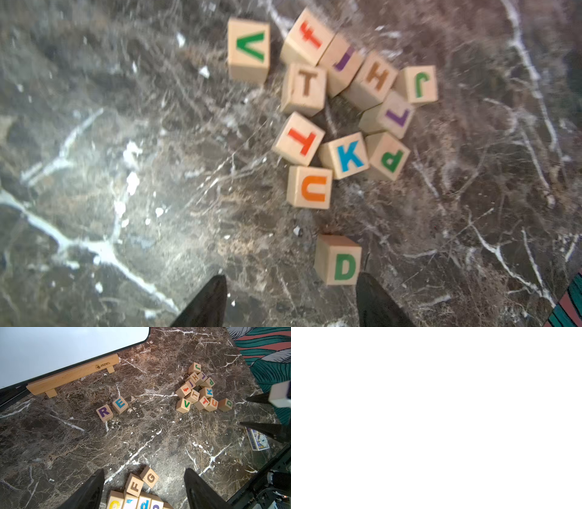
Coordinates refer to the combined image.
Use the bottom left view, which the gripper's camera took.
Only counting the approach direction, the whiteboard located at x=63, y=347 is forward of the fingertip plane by 171 mm.
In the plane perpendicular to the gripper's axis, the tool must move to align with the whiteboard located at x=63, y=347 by 156 mm left and 109 mm up.
